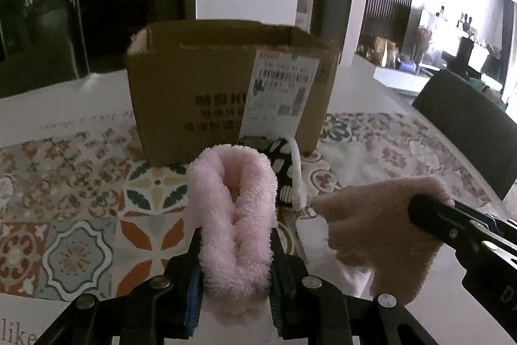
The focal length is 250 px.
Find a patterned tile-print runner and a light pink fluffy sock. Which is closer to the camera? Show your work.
Patterned tile-print runner: at (33, 204), depth ~ 25.5 cm
Light pink fluffy sock: at (234, 204), depth ~ 11.5 cm
Comparison: 11.5 < 25.5
Answer: light pink fluffy sock
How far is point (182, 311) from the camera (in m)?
0.070
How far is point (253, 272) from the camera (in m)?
0.089
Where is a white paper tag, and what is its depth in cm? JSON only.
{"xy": [320, 241], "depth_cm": 24.2}
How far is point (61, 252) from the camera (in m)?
0.214
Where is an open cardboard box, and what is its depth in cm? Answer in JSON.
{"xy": [230, 90], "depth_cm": 25.9}
